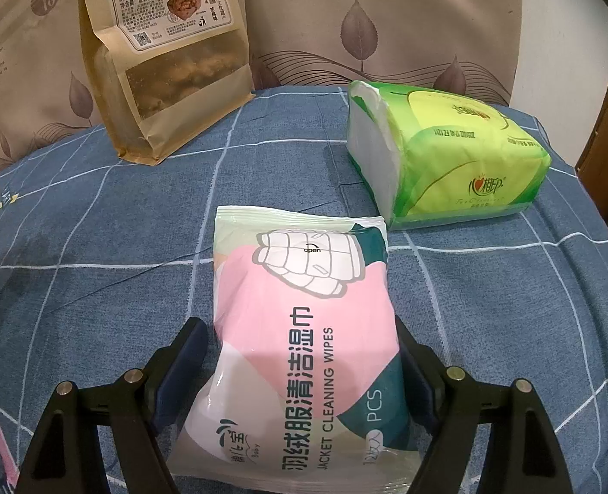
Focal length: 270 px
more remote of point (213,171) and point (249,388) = point (213,171)
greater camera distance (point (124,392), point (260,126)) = point (260,126)
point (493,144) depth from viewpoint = 0.11 m
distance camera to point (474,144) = 0.11 m
